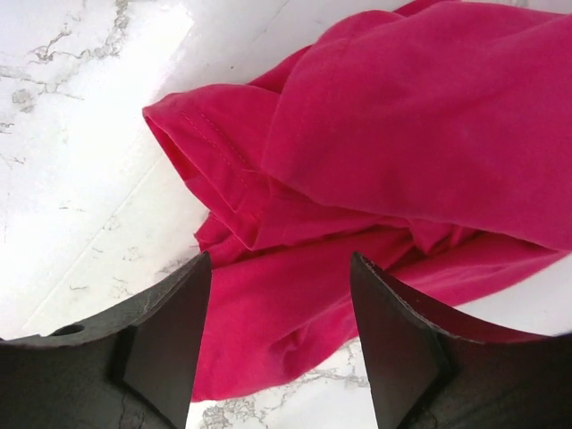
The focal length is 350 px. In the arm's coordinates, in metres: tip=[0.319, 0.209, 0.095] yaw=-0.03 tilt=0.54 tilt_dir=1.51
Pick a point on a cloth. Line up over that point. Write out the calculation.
Cloth: at (406, 142)
Where the gripper would land: (279, 233)
Error right in the picture ≈ 0.055 m
Error up in the picture ≈ 0.049 m
Picture right, in the arm's axes = (cos(yaw), sin(yaw)) = (cos(-0.03), sin(-0.03)) = (1.000, -0.030)
Picture up, in the arm's axes = (-sin(yaw), cos(yaw)) = (0.030, 1.000)
Move = error right × picture right + error up × picture up = 0.055 × (1.000, -0.030) + 0.049 × (0.030, 1.000) = (0.056, 0.047) m
New position = tip + move = (0.319, 0.209) + (0.056, 0.047) = (0.375, 0.256) m
Length of the move = √(0.056² + 0.047²) = 0.073 m
Lined up already (within 0.02 m)? 0.073 ≥ 0.02, so no
